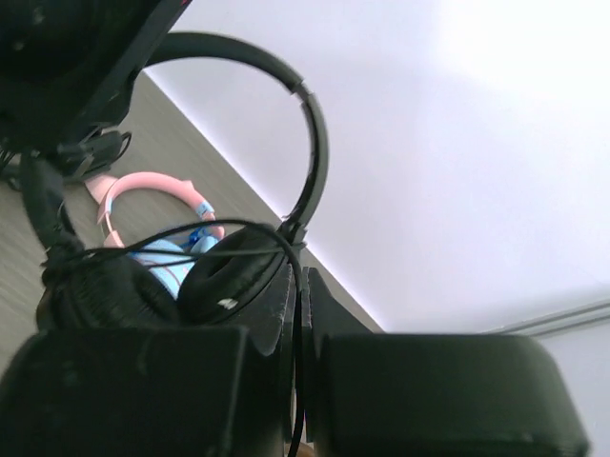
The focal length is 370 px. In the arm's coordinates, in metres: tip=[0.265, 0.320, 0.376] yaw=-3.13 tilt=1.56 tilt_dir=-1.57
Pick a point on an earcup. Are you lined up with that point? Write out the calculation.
Earcup: pixel (227, 283)
Going straight down, the gripper lands at: (32, 417)
Gap right in the image ≈ 0.000 m
Gap up in the image ≈ 0.018 m
Image right, in the arm's axes = (cos(yaw), sin(yaw)) = (cos(-3.13), sin(-3.13)) = (-1.000, -0.012)
Image up, in the arm's axes = (-sin(yaw), cos(yaw)) = (0.012, -1.000)
Move = gap right · image right + gap up · image up = 0.000 · (-1.000, -0.012) + 0.018 · (0.012, -1.000) = (0.000, -0.018) m
Goal = tip + move = (0.265, 0.320) + (0.000, -0.018) = (0.265, 0.302) m
Distance to move = √(0.000² + (-0.018)²) = 0.018 m
Lined up (within 0.02 m)? 0.018 < 0.02, so yes
